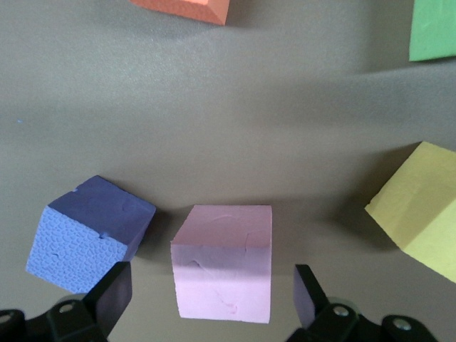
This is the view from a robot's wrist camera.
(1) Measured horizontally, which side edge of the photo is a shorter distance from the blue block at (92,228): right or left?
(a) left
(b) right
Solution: (a)
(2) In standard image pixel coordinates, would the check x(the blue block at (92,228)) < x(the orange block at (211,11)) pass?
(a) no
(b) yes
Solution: (b)
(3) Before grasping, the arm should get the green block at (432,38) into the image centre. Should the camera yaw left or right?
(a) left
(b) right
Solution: (b)
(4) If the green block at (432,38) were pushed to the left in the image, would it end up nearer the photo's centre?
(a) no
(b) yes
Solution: (b)
